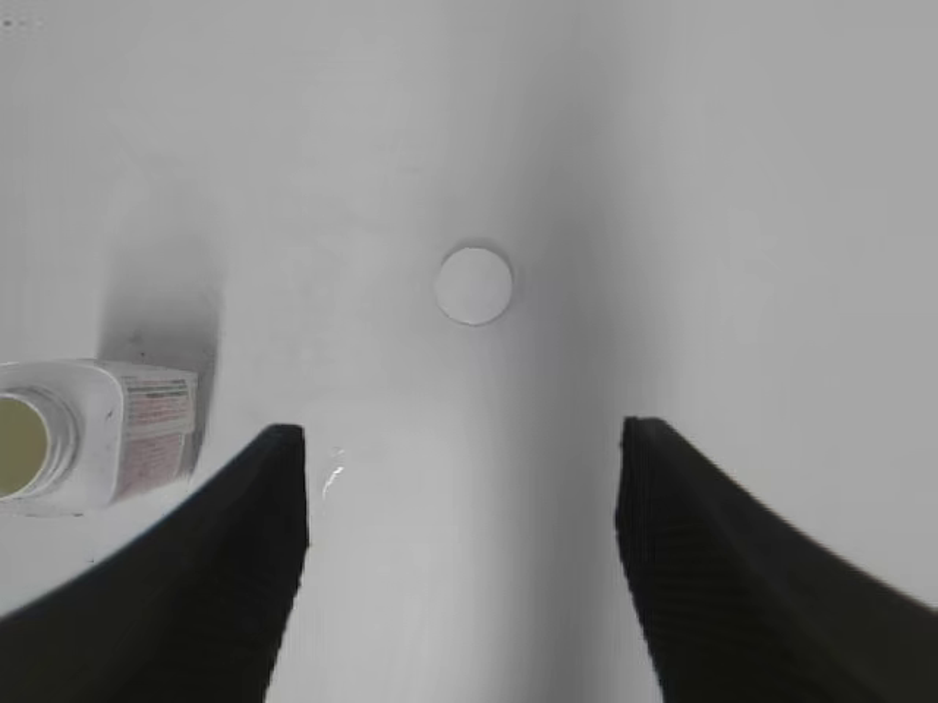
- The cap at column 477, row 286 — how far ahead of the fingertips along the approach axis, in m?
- Approximately 0.236 meters
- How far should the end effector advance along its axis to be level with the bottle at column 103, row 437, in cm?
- Approximately 12.9 centimeters
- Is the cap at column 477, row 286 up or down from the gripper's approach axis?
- Down
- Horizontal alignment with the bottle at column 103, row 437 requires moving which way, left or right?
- Left
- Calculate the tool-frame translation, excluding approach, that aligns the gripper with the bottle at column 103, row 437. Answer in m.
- Left 0.130 meters, down 0.074 meters
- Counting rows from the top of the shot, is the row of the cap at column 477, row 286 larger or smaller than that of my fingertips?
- Smaller
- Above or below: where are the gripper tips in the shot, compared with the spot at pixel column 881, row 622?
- Above
